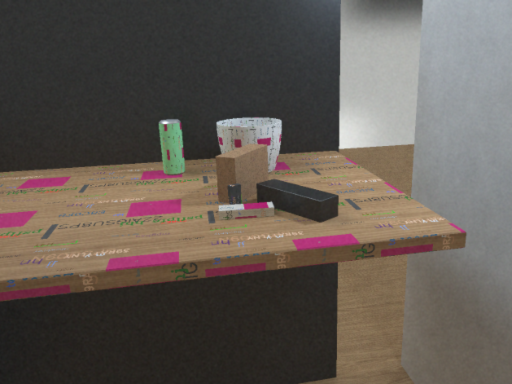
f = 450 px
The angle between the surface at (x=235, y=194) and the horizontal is 90 degrees.
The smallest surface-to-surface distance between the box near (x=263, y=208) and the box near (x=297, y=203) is 0.013 m.
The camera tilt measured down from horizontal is 16 degrees.
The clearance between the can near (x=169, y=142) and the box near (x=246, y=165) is 0.211 m.
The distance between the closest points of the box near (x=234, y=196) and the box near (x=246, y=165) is 0.030 m.
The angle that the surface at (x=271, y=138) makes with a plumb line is 5 degrees.
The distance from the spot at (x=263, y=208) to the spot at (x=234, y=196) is 0.066 m.
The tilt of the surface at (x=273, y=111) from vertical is 0 degrees.
